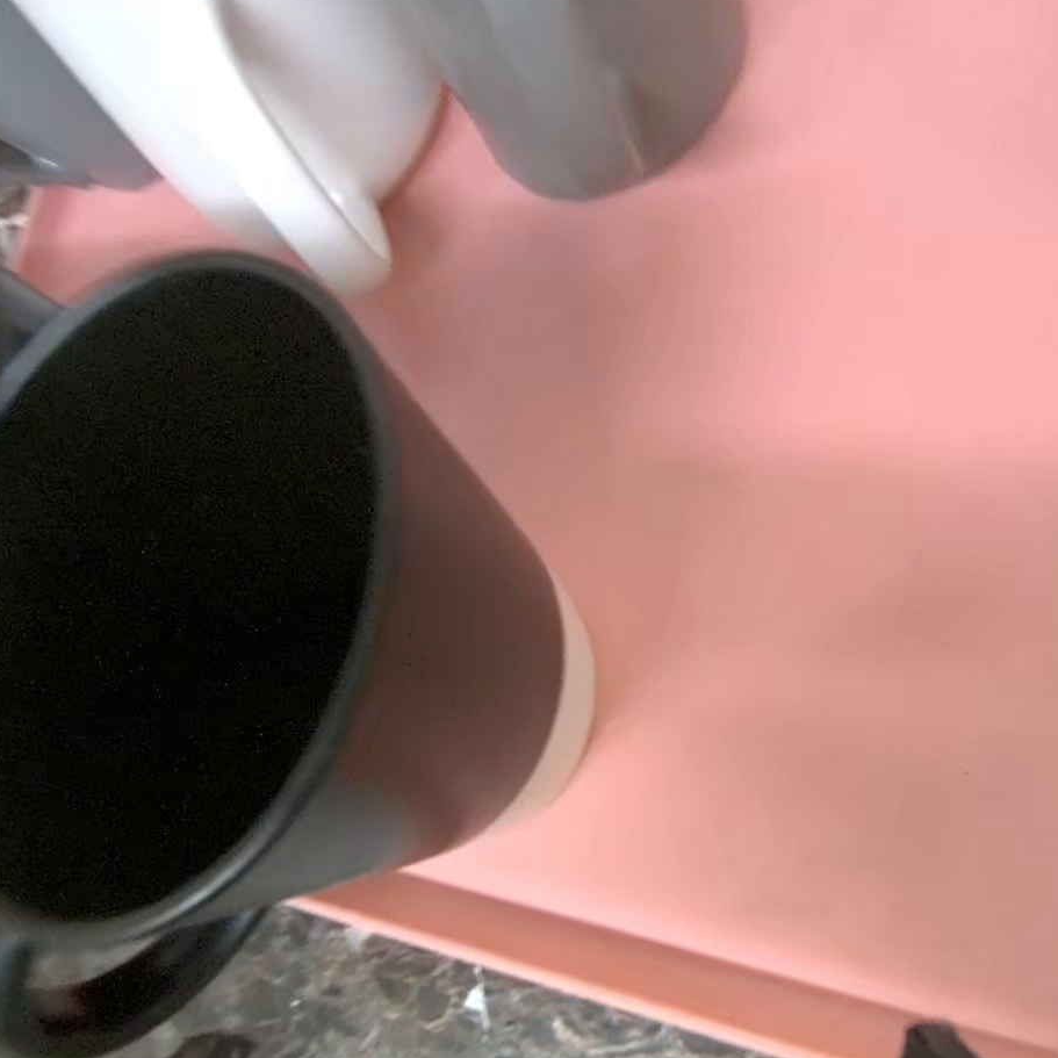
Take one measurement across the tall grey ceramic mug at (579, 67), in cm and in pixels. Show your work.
Physical span ≈ 7.5 cm
Edge pixels: (440, 67), (740, 67)
Apparent span = 740 - 440 = 300 px
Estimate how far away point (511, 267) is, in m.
0.219
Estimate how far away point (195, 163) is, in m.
0.214
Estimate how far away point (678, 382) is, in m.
0.193
